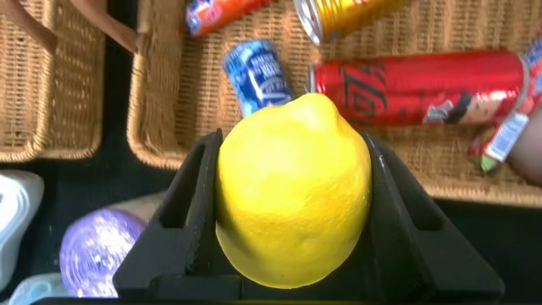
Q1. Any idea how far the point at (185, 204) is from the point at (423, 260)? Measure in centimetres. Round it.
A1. About 8 cm.

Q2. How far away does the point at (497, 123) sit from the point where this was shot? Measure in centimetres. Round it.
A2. About 21 cm.

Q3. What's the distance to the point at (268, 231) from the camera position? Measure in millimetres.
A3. About 97 mm.

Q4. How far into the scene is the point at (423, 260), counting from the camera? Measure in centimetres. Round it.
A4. About 8 cm.

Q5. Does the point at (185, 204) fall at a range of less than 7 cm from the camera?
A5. No.

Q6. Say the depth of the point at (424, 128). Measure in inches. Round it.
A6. About 10 in.

